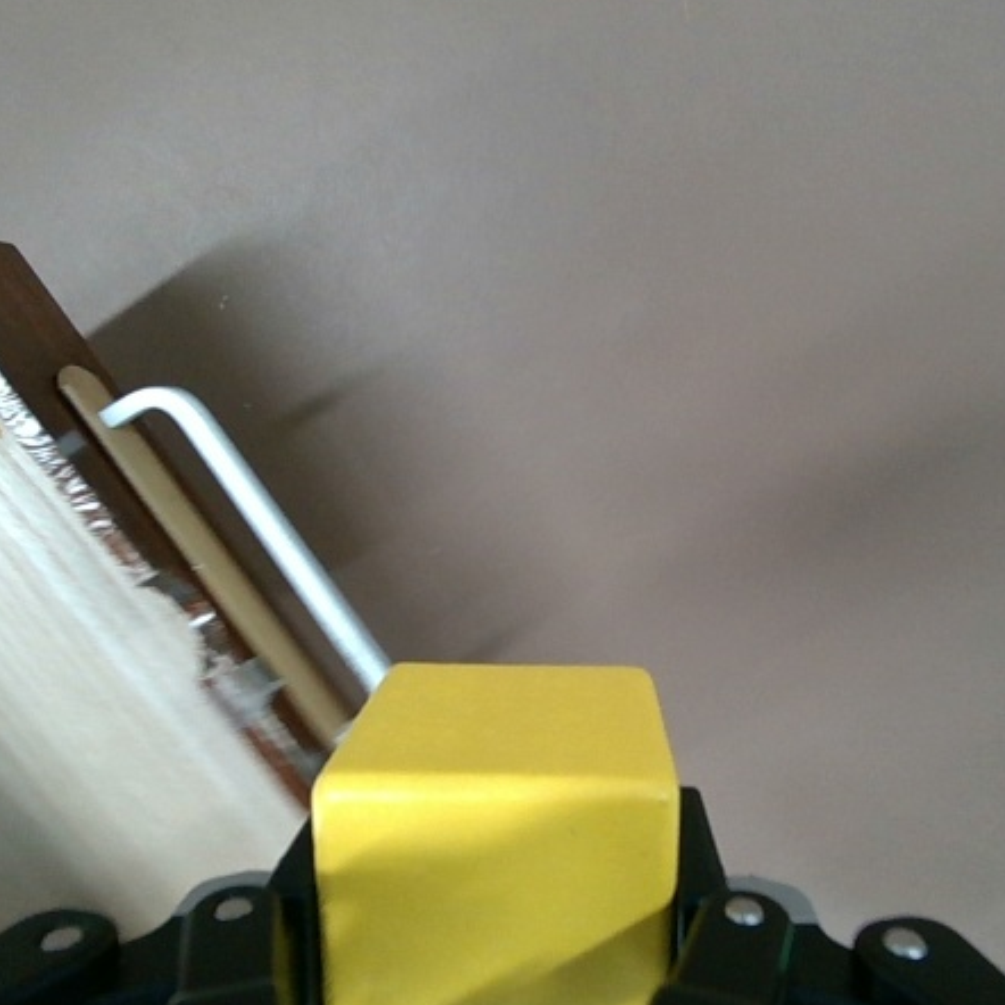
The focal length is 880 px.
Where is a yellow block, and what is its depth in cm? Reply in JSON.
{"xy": [496, 801], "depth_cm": 13.2}
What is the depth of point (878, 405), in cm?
48.1
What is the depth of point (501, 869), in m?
0.13
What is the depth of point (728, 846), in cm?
54.7
